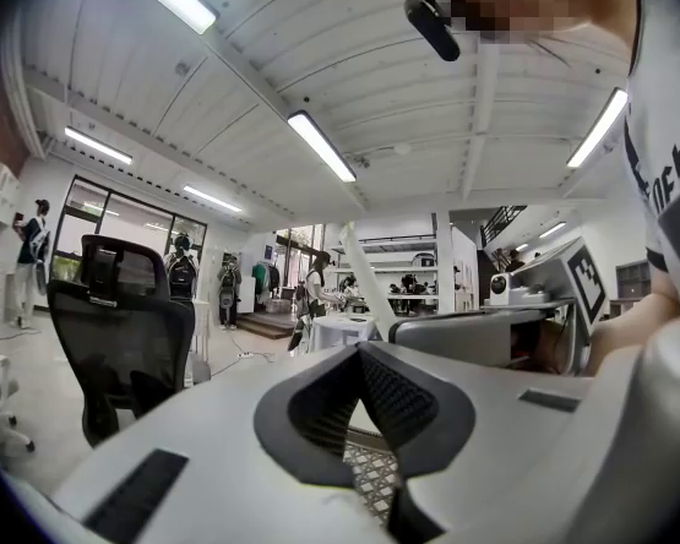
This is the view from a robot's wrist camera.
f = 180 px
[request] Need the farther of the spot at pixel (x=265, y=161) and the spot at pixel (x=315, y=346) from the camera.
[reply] The spot at pixel (x=265, y=161).
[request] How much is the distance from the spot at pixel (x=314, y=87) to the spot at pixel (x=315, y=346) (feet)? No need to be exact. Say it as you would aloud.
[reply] Eight feet.
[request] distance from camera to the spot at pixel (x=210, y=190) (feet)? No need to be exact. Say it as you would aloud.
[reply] Nine feet.
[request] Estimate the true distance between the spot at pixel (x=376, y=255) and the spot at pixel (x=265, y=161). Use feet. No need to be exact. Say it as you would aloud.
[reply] Eight feet.
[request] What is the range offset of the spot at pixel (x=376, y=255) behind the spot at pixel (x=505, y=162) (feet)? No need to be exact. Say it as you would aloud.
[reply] Five feet.
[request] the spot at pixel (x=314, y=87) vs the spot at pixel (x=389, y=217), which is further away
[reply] The spot at pixel (x=389, y=217).
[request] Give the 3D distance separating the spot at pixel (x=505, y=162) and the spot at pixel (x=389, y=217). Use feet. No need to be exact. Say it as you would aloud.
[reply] Seven feet.
